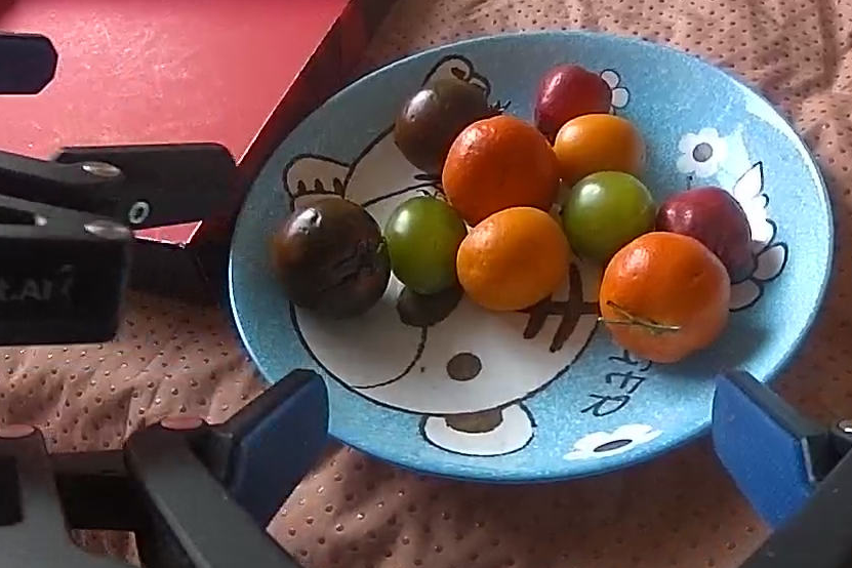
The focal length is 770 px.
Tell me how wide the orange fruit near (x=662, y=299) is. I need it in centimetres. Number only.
3.8
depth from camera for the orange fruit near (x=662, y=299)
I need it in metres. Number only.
0.214
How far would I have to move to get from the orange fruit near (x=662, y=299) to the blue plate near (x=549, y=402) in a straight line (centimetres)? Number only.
4.8
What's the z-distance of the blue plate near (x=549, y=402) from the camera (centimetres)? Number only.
22.8
